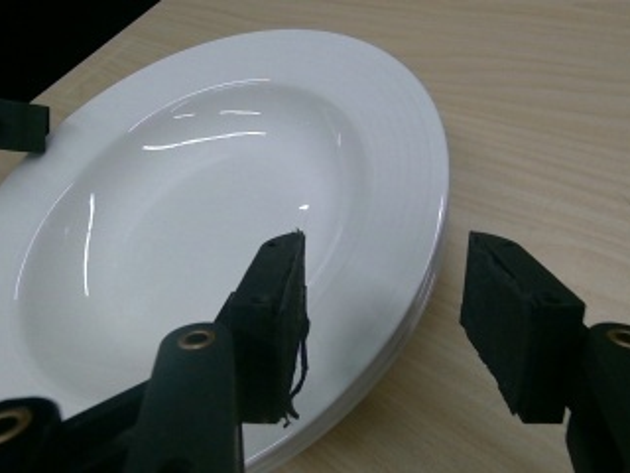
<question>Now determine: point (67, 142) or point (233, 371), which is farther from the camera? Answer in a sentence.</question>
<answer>Comparing point (233, 371) and point (67, 142), the more distant object is point (67, 142).</answer>
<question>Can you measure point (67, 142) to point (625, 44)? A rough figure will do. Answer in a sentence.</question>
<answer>The distance separating point (67, 142) and point (625, 44) is roughly 12 in.</answer>
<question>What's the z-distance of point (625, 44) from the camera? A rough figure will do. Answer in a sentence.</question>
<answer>From where the picture was taken, point (625, 44) is about 8 in away.</answer>
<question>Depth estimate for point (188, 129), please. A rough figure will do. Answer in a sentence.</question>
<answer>Point (188, 129) lies at roughly 9 in from the camera.</answer>
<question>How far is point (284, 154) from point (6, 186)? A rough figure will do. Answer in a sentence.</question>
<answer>Taking depth into account, point (284, 154) and point (6, 186) are 6 in apart.</answer>
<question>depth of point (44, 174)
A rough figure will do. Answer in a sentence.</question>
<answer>Relative to the camera, point (44, 174) sits at a depth of 9 in.</answer>
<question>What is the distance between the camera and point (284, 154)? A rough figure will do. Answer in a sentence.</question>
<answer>Along the camera's viewing axis, point (284, 154) is 9 in out.</answer>
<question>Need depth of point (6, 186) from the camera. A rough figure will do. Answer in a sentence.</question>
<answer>Seen from the camera, point (6, 186) lies at a depth of 9 in.</answer>
